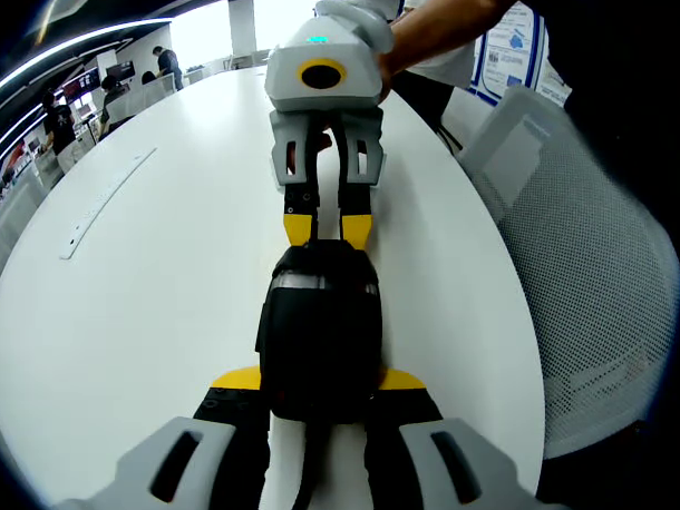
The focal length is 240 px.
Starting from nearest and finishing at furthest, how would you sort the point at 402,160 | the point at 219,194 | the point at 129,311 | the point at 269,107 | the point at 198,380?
the point at 198,380
the point at 129,311
the point at 219,194
the point at 402,160
the point at 269,107

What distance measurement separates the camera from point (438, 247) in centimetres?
21.1

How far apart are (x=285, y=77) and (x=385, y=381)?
0.591ft

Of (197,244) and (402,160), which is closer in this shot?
(197,244)

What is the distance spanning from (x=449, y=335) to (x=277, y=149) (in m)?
0.19

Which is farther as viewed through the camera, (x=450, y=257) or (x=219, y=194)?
(x=219, y=194)

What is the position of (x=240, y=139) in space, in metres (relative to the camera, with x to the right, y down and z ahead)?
(-0.165, -0.196, 0.336)

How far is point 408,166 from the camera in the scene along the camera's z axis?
30.1 centimetres

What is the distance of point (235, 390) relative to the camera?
0.08 meters

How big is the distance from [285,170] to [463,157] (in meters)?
0.33

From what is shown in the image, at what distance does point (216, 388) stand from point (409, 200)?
0.805 feet

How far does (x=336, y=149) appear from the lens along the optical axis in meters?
0.32

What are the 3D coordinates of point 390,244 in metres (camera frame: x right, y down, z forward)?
(0.046, -0.010, 0.208)

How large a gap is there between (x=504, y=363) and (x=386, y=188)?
0.717 ft

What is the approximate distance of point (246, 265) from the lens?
7.19 inches

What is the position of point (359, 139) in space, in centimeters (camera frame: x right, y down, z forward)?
(1.5, -8.4, 15.6)

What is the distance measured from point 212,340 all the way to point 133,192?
0.30 m

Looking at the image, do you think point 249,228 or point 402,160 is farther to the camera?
point 402,160

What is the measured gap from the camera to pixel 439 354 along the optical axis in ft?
0.48

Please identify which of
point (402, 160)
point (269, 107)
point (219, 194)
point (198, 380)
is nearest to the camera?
point (198, 380)

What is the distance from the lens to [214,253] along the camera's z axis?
18.8 cm

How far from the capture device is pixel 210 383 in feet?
0.40

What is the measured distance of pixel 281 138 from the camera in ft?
0.51
